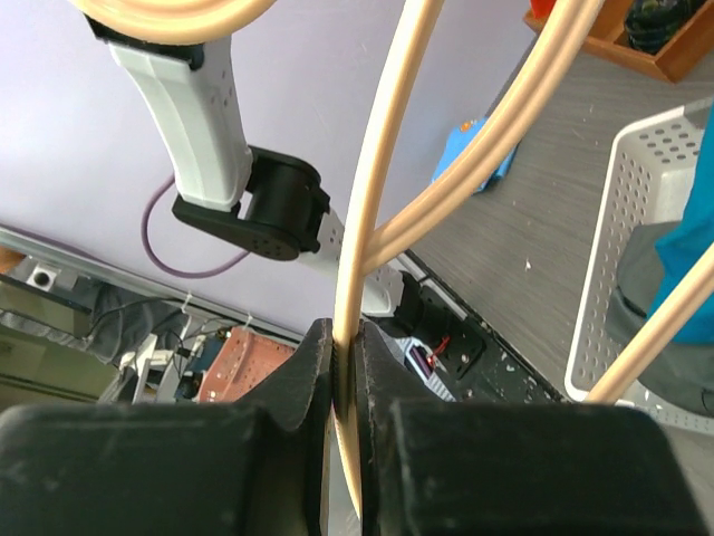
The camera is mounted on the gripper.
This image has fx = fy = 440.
Measured from the camera, pixel <633, 279> sits behind pixel <362, 391> by 0.30 m.
The distance from the camera to pixel <594, 170> minus the distance to pixel <693, 325> comes out to 0.26 m.
The straight-line distance between pixel <423, 242> and pixel <693, 325> is 0.56 m.
